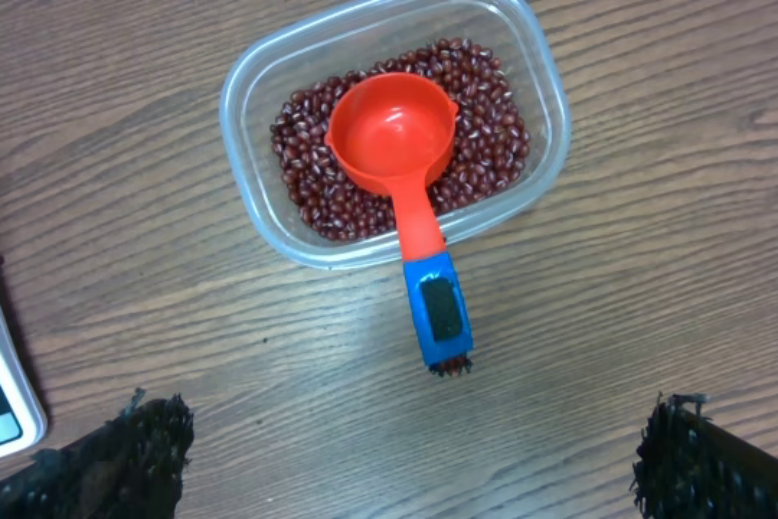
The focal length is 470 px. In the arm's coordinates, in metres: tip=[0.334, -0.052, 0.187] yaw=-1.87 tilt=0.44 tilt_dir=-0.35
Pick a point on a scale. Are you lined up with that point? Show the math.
Scale: pixel (3, 415)
Where the gripper would land: (415, 342)
Gap right in the image ≈ -0.239 m
Gap up in the image ≈ -0.058 m
Image right, in the arm's axes = (cos(yaw), sin(yaw)) = (cos(-1.87), sin(-1.87)) = (-0.295, -0.956)
Image up, in the arm's axes = (-sin(yaw), cos(yaw)) = (0.956, -0.295)
Move = gap right × image right + gap up × image up = -0.239 × (-0.295, -0.956) + (-0.058) × (0.956, -0.295) = (0.015, 0.246) m
New position = tip + move = (0.334, -0.052) + (0.015, 0.246) = (0.349, 0.194) m
Distance to move = √(0.015² + 0.246²) = 0.246 m
Lined up (within 0.02 m)? 0.246 ≥ 0.02, so no
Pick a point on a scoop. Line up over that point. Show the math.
Scoop: pixel (391, 123)
Where the gripper would land: (415, 342)
Gap right in the image ≈ -0.013 m
Gap up in the image ≈ 0.111 m
Image right, in the arm's axes = (cos(yaw), sin(yaw)) = (cos(-1.87), sin(-1.87)) = (-0.295, -0.956)
Image up, in the arm's axes = (-sin(yaw), cos(yaw)) = (0.956, -0.295)
Move = gap right × image right + gap up × image up = -0.013 × (-0.295, -0.956) + 0.111 × (0.956, -0.295) = (0.110, -0.020) m
New position = tip + move = (0.334, -0.052) + (0.110, -0.020) = (0.444, -0.072) m
Distance to move = √(0.110² + (-0.020)²) = 0.112 m
Already lined up (within 0.02 m)? 0.112 ≥ 0.02, so no
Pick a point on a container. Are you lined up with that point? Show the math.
Container: pixel (356, 35)
Where the gripper would land: (415, 342)
Gap right in the image ≈ -0.030 m
Gap up in the image ≈ 0.145 m
Image right, in the arm's axes = (cos(yaw), sin(yaw)) = (cos(-1.87), sin(-1.87)) = (-0.295, -0.956)
Image up, in the arm's axes = (-sin(yaw), cos(yaw)) = (0.956, -0.295)
Move = gap right × image right + gap up × image up = -0.030 × (-0.295, -0.956) + 0.145 × (0.956, -0.295) = (0.147, -0.014) m
New position = tip + move = (0.334, -0.052) + (0.147, -0.014) = (0.481, -0.066) m
Distance to move = √(0.147² + (-0.014)²) = 0.148 m
Lined up (within 0.02 m)? 0.148 ≥ 0.02, so no
